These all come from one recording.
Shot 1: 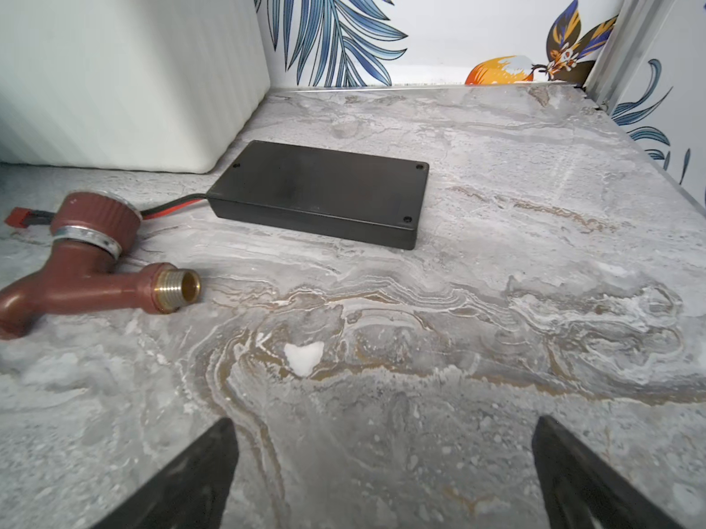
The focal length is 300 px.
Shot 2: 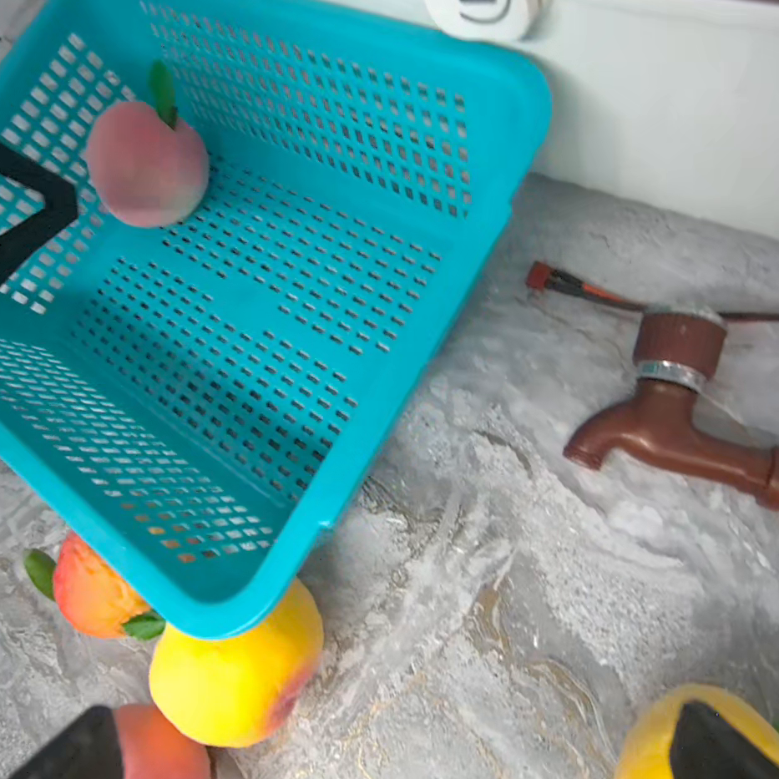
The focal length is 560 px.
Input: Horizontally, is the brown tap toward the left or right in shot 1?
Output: left
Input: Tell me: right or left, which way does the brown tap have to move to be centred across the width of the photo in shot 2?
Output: left
